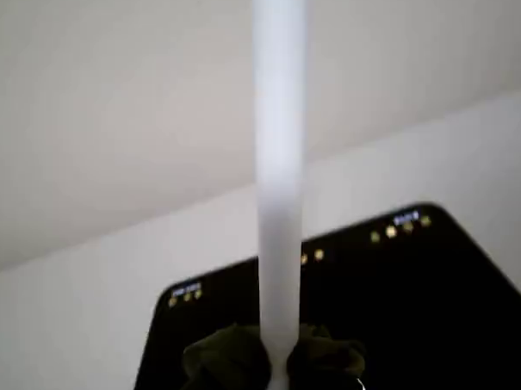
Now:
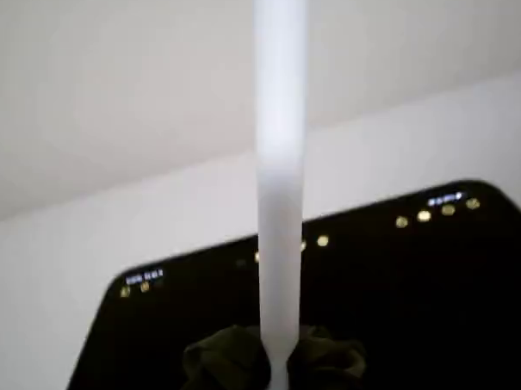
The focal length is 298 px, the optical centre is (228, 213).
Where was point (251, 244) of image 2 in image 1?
hidden
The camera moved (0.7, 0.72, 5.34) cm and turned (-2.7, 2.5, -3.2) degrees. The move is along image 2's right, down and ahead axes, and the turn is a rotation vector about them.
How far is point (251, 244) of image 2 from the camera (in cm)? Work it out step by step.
In image 1: hidden, so can't triangulate
Estimated depth ≈ 18.6 cm
